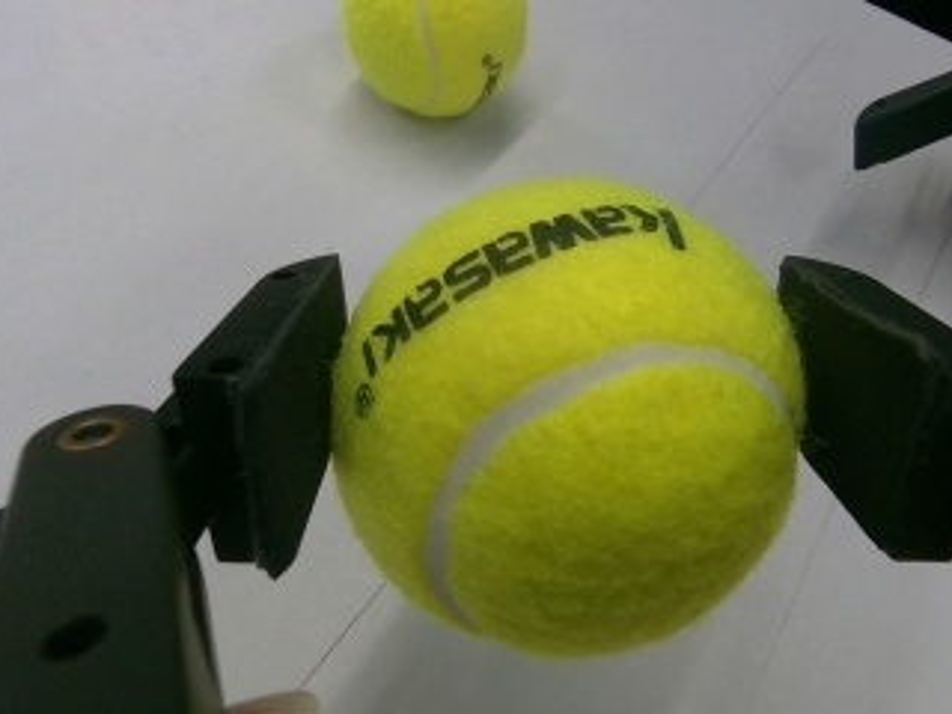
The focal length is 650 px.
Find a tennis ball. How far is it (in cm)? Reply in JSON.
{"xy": [566, 370], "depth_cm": 5.9}
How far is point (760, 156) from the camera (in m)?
0.278
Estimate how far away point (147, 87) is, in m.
0.238
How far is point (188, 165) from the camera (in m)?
0.221
